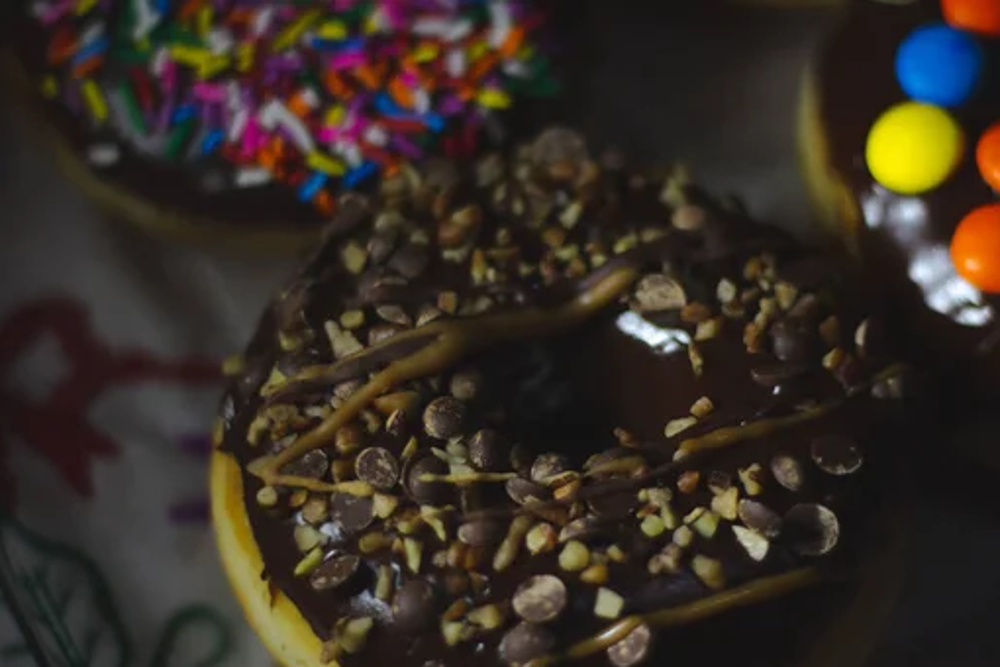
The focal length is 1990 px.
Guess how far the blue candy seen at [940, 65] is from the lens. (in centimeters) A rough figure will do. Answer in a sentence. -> The depth is 28cm.
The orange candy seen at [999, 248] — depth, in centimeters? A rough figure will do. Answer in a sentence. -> It's 27cm away.
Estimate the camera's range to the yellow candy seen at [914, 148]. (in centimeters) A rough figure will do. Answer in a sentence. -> It's roughly 28cm from the lens.
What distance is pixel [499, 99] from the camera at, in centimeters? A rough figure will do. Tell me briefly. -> Roughly 31cm from the viewpoint.
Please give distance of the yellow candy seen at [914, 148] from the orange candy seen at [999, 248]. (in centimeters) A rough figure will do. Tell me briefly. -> Estimated: 2cm.
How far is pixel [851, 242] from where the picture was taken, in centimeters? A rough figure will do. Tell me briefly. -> Approximately 29cm.
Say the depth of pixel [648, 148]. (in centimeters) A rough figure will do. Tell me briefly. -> Depth: 34cm.
